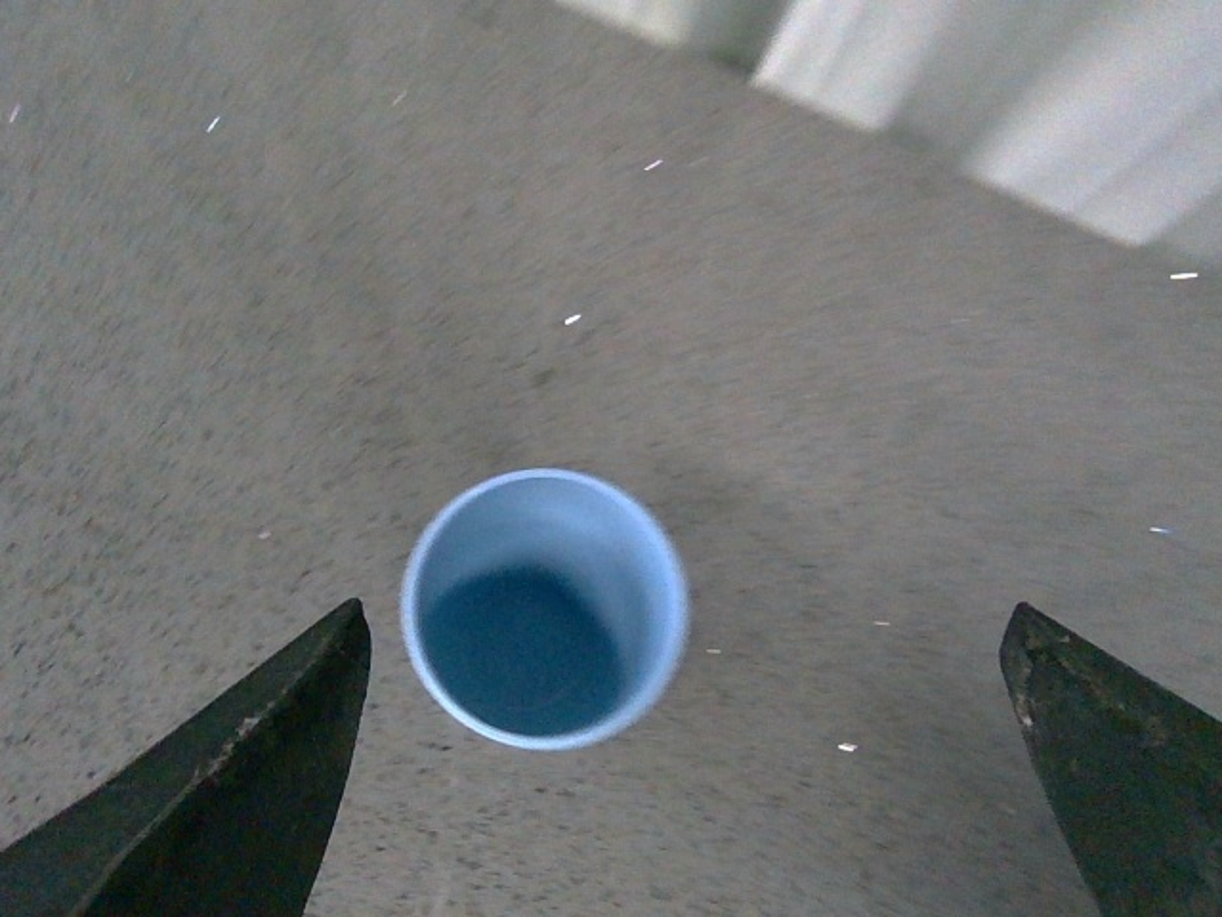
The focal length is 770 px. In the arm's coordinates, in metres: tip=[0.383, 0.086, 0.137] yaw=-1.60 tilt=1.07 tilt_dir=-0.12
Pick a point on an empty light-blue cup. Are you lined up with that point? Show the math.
Empty light-blue cup: at (545, 608)
Going straight down, the gripper lands at: (532, 818)
Error right in the picture ≈ 0.000 m
Error up in the picture ≈ 0.079 m
Picture right, in the arm's axes = (cos(yaw), sin(yaw)) = (cos(-1.60), sin(-1.60)) = (-0.029, -1.000)
Picture up, in the arm's axes = (-sin(yaw), cos(yaw)) = (1.000, -0.029)
Move = error right * picture right + error up * picture up = 0.000 * (-0.029, -1.000) + 0.079 * (1.000, -0.029) = (0.079, -0.002) m
New position = tip + move = (0.383, 0.086) + (0.079, -0.002) = (0.462, 0.084) m
Distance to move = sqrt(0.079^2 + (-0.002)^2) = 0.079 m
Lined up (within 0.02 m)? 0.079 >= 0.02, so no
